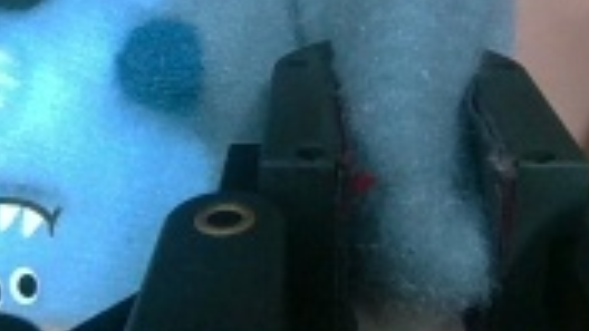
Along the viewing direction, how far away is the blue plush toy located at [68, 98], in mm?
115
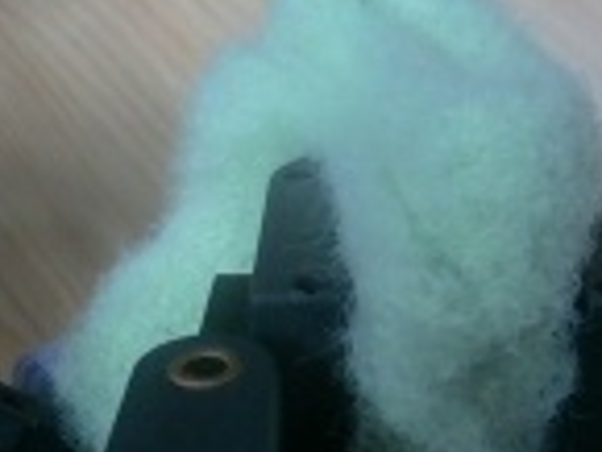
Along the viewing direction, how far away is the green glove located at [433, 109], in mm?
77
